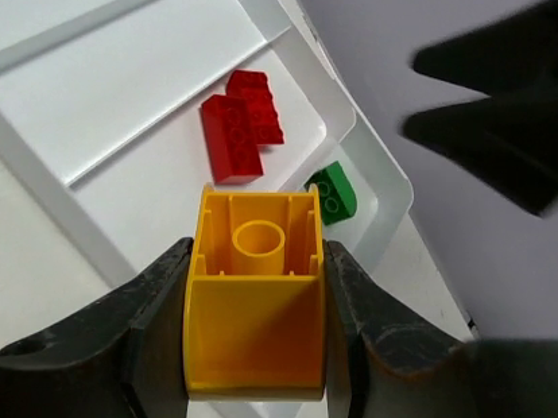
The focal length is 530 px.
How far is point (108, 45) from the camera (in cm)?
36.9
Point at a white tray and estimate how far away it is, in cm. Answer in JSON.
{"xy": [76, 12], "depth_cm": 36.0}
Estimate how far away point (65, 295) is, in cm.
30.4
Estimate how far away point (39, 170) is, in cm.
28.8
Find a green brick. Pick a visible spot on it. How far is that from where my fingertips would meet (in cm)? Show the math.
Where the fingertips would meet: pixel (260, 252), depth ≈ 14.9 cm
Green brick: pixel (338, 206), depth ≈ 45.0 cm
Forward = object depth - fingertip depth = 45.0 - 14.9 = 30.1 cm
Right of the fingertips ≈ 5.6 cm
Down from the fingertips ≈ -0.5 cm
Distance = √(forward² + right² + down²) = √(30.1² + 5.6² + (-0.5)²) = 30.6 cm
